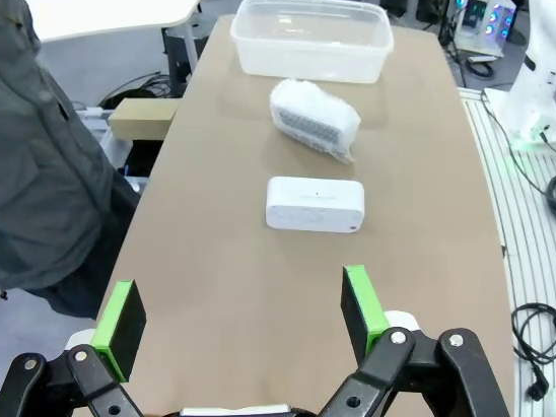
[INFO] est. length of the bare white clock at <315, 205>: 133 mm
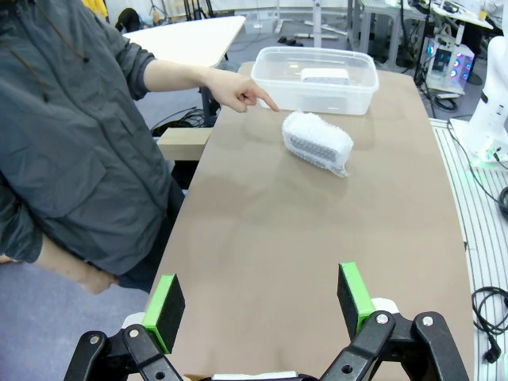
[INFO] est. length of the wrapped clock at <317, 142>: 157 mm
